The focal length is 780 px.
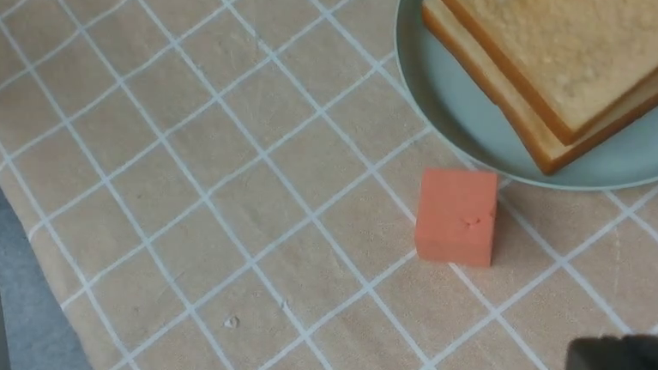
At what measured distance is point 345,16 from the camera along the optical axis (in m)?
0.45

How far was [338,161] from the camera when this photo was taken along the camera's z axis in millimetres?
413

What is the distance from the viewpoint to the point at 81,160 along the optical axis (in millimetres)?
445

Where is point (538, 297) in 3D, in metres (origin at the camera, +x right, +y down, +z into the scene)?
(0.098, 0.053, 0.367)

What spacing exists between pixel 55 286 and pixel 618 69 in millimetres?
305

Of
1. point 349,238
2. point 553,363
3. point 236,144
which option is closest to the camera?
point 553,363

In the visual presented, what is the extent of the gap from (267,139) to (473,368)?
163 millimetres

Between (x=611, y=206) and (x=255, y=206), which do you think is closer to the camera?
(x=611, y=206)

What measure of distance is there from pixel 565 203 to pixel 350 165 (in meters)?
0.11

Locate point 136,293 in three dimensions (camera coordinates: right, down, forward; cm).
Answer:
(-10.1, 5.7, 40.6)

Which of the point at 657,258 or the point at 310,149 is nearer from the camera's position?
the point at 657,258

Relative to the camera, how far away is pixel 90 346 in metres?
0.40

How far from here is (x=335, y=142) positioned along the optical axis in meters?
0.42

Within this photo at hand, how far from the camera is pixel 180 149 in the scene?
1.428 feet

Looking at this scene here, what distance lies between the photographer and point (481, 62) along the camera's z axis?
399 mm

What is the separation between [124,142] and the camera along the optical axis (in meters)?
0.45

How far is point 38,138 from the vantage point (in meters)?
0.46

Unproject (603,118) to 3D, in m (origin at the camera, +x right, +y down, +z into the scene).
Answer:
(0.128, -0.031, 0.370)

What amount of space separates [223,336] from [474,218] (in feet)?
0.46

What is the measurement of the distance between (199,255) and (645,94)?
234mm

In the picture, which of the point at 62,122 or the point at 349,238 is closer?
the point at 349,238

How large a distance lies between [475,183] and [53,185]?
23.9 centimetres

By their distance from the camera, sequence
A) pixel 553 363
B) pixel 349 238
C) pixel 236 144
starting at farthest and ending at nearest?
pixel 236 144 > pixel 349 238 > pixel 553 363
